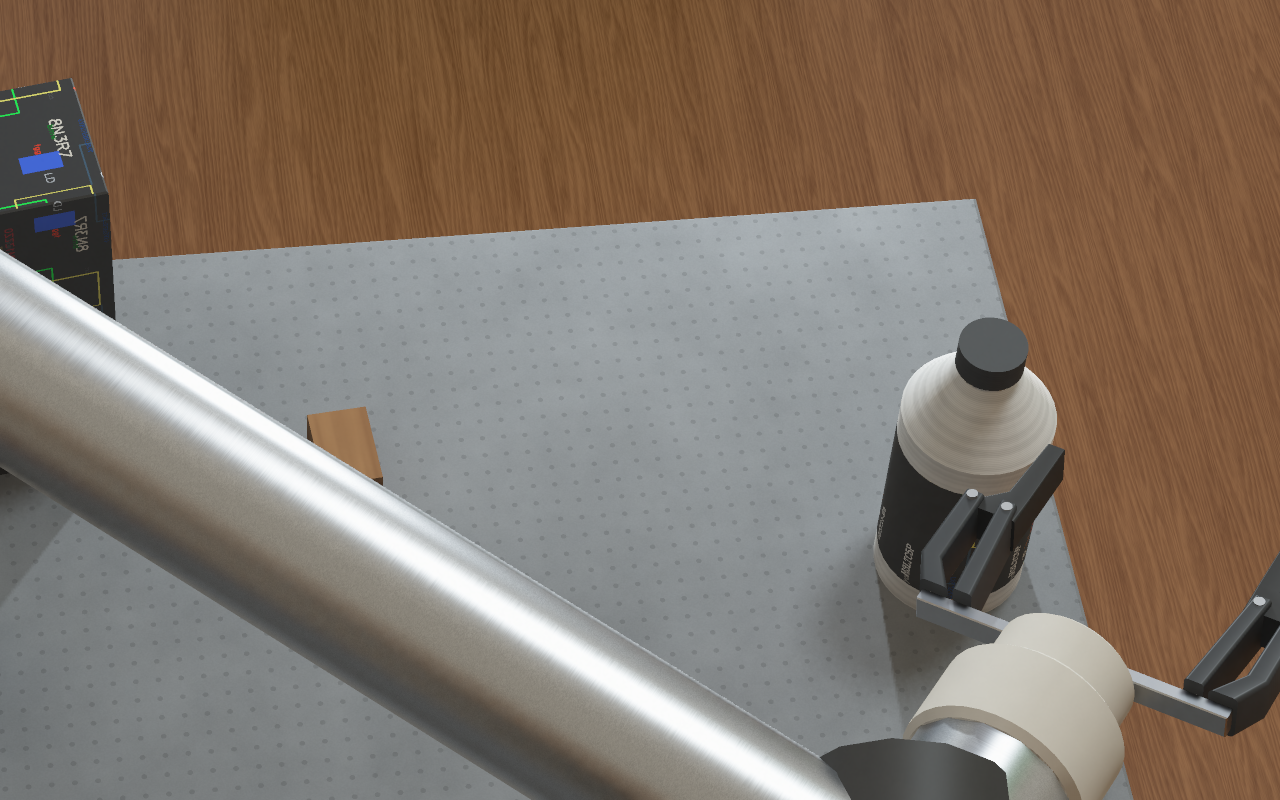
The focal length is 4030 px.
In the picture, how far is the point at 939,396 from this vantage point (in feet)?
5.705

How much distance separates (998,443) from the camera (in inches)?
68.28

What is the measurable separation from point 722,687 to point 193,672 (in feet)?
0.768

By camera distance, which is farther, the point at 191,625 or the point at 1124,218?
the point at 1124,218

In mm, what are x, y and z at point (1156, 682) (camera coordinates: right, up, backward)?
(194, -106, -1512)

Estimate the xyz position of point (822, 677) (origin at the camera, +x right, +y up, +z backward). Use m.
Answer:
(0.081, -0.124, -1.798)

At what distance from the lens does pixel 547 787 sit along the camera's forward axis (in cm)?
143.5

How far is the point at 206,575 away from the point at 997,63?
6.324 feet

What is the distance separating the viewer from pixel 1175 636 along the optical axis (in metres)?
2.954

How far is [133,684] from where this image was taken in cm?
177.1

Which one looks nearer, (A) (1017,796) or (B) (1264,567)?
(A) (1017,796)

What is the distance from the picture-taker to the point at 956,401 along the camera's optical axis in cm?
173.3

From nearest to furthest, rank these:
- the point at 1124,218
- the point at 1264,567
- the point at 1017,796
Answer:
the point at 1017,796
the point at 1264,567
the point at 1124,218

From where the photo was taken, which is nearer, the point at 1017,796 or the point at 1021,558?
the point at 1017,796

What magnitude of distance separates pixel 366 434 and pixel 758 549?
186mm

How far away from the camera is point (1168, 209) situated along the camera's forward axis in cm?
321.1

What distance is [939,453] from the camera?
1740 mm

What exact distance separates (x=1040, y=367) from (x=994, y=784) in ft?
5.516

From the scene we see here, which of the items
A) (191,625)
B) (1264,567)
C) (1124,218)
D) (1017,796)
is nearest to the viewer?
(1017,796)

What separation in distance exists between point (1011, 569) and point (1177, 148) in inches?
58.74

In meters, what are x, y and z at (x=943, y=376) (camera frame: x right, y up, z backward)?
(0.131, 0.010, -1.741)

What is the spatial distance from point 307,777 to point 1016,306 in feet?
4.844

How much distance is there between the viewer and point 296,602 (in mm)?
1440
